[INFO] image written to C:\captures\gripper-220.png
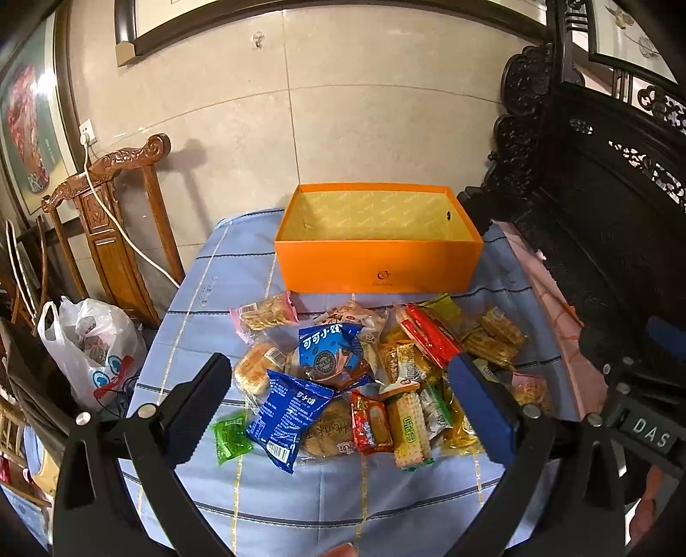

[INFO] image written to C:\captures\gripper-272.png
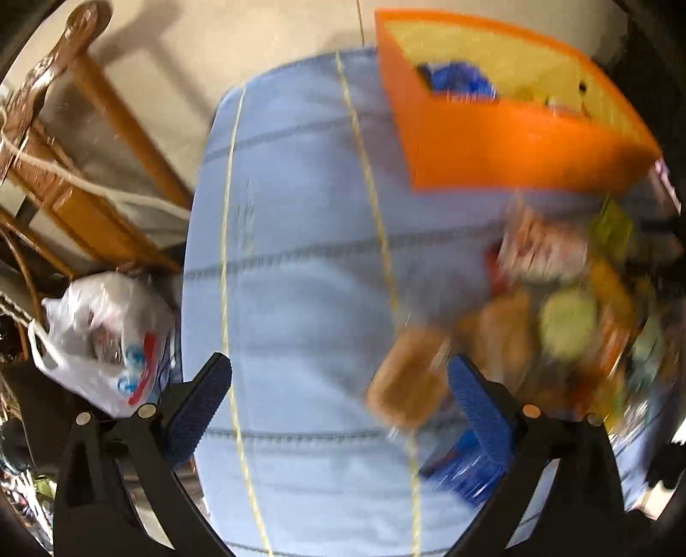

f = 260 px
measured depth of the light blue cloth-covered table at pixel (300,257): 9.1 inches
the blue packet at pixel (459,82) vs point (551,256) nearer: point (551,256)
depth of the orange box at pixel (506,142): 5.6 inches
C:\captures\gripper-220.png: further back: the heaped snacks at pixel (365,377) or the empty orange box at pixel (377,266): the empty orange box
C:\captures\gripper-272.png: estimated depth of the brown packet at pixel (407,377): 6.6 inches
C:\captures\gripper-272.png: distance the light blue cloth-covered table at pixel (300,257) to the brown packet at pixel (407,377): 5.3 inches
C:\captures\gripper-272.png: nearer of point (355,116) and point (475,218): point (475,218)
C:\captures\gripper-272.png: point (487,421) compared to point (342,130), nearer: point (487,421)
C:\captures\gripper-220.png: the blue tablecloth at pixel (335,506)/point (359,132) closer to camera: the blue tablecloth at pixel (335,506)
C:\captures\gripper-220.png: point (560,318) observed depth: 14.7 inches
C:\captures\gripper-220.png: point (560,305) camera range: 15.4 inches
